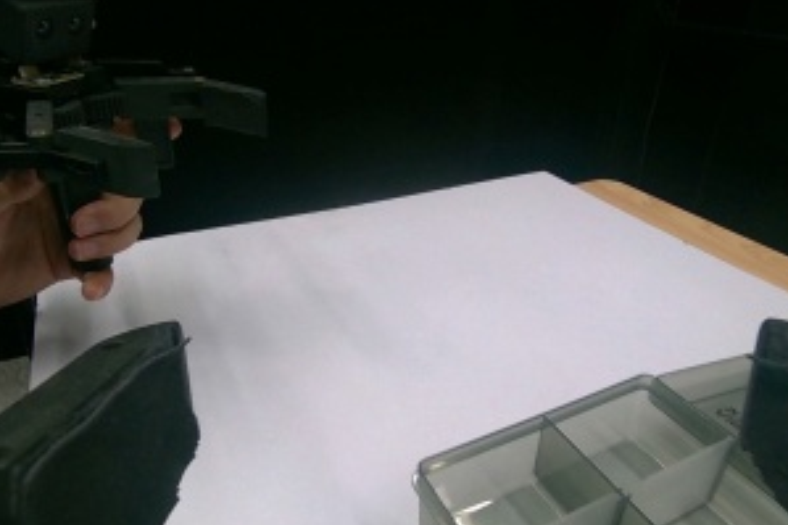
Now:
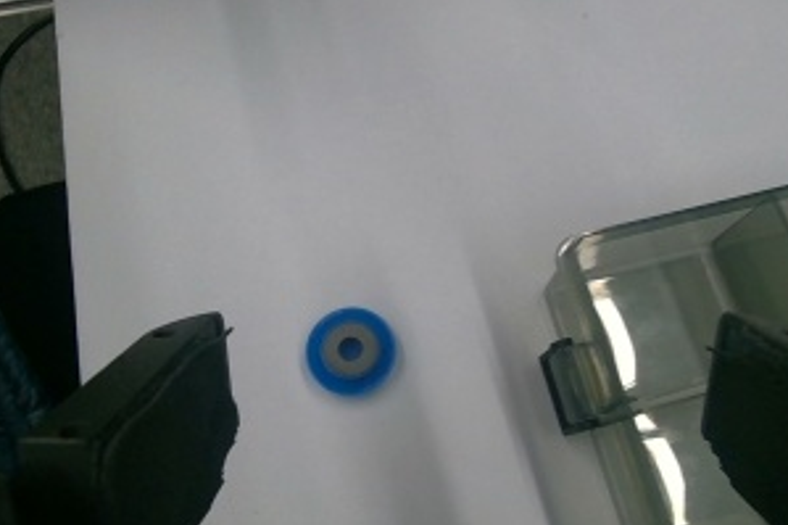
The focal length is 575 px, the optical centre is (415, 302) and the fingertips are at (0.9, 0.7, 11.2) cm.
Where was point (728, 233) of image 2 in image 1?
[539, 461]
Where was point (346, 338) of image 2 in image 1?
out of view
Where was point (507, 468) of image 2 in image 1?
out of view
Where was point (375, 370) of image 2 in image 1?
out of view
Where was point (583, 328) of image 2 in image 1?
[441, 522]
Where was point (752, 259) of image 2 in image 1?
[575, 487]
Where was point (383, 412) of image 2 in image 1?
out of view
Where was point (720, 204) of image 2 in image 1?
[513, 428]
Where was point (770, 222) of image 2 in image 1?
[564, 448]
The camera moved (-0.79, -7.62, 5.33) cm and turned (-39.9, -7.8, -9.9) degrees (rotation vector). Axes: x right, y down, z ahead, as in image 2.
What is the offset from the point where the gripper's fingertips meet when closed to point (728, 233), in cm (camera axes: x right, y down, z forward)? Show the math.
In image 1: (539, 461)
Lens distortion: small
With the camera's turn undone = (539, 461) rotated by (39.9, 7.8, 9.9) degrees = (640, 70)
Shift in y = 70 - 233 = -163 px
Pixels from centre = 70 - 302 = -232 px
Depth = (focal length * move down - pixels from centre * move ahead) / shift = (575 * (-7.62) - (-232) * 5.33) / (-163) = (-4381.5 - (-1236.56)) / (-163) = -3144.94 / (-163) = 19.3 cm
Right of the camera = (x - centre x) * depth / focal length = (728 - 415) * 19.3 / 575 = 10.5 cm
Down from the camera = (y - centre y) * depth / focal length = (233 - 302) * 19.3 / 575 = -2.3 cm
From the fingertips = (right, down, depth) - fingertips = (10.5, -2.3, 19.3) - (0.9, 0.7, 11.2) = (9.6, -3.0, 8.1) cm
Would closing now pinch that exact spot? no
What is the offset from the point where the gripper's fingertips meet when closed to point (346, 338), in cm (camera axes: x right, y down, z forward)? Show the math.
In image 1: out of view, so can't triangulate
Estimated depth: about 18.5 cm
Right of the camera = (x - centre x) * depth / focal length = (346 - 415) * 18.5 / 575 = -2.2 cm
Down from the camera = (y - centre y) * depth / focal length = (338 - 302) * 18.5 / 575 = 1.2 cm
From the fingertips = (right, down, depth) - fingertips = (-2.2, 1.2, 18.5) - (0.9, 0.7, 11.2) = (-3.1, 0.5, 7.3) cm
Would closing now pinch that exact spot? no
